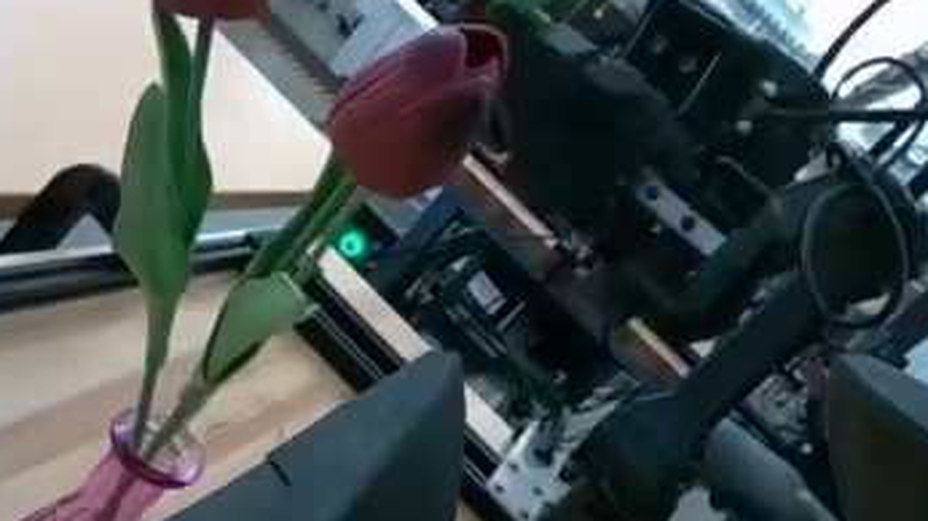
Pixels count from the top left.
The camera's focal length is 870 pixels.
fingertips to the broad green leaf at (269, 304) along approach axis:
12.8cm
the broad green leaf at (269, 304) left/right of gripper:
left
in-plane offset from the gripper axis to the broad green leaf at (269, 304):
left: 9.8cm; down: 4.4cm
